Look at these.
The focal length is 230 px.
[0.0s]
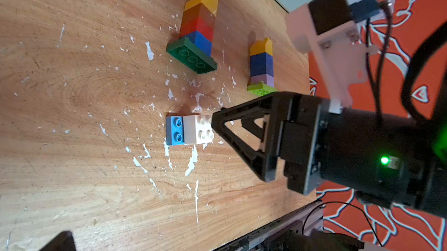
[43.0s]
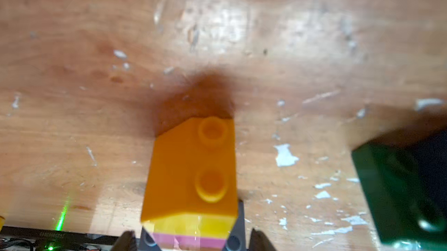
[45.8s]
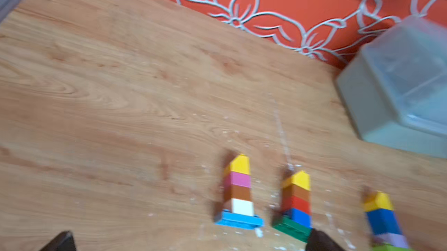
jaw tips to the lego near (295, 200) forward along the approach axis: 20 cm
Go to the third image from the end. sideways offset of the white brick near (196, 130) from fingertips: 1 cm right
